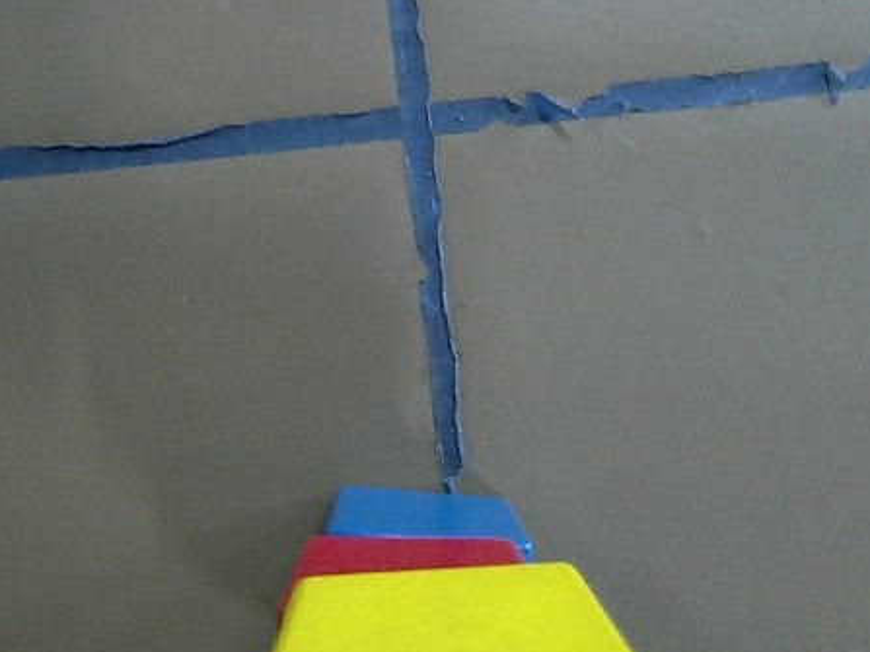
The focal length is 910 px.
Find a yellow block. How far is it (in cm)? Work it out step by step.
Location: (507, 621)
Opposite edges: (285, 622), (612, 622)
Size in pixels = 612 − 285 = 327 px
Real size ≈ 5.3 cm
Distance = focal length × real size ÷ size in pixels = 910 × 5.3 ÷ 327 = 14.7 cm
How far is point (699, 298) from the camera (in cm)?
26.8
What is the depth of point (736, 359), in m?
0.27
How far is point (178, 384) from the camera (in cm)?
26.8
